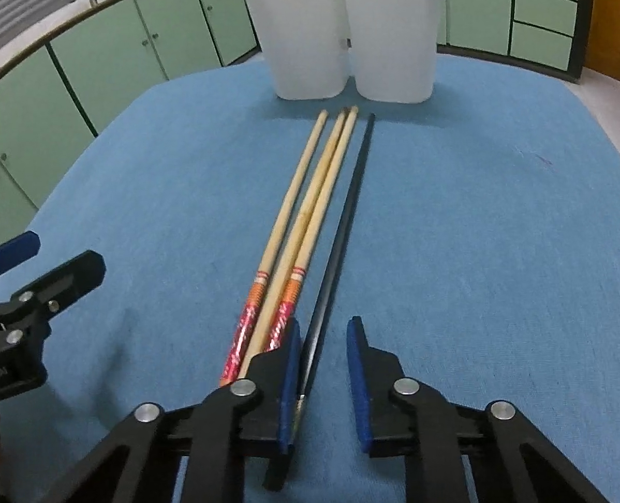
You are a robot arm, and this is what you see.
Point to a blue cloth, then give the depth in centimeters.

(x=504, y=214), 14.7 cm

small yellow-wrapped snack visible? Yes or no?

no

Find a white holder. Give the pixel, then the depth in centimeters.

(x=349, y=28), 19.5 cm

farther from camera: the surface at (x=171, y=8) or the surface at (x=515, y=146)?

the surface at (x=171, y=8)

